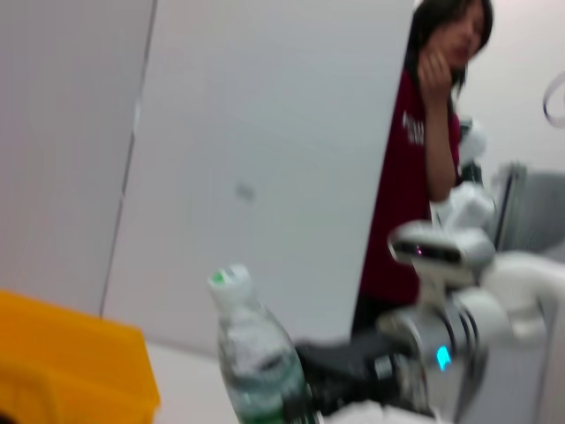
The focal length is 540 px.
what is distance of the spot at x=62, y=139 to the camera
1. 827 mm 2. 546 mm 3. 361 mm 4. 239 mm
1
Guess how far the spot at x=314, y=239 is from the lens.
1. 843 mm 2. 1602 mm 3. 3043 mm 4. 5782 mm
1
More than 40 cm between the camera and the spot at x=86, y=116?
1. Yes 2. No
1
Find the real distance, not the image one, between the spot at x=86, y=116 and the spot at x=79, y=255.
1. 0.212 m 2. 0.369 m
1
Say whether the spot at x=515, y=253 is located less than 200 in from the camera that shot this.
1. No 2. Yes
2
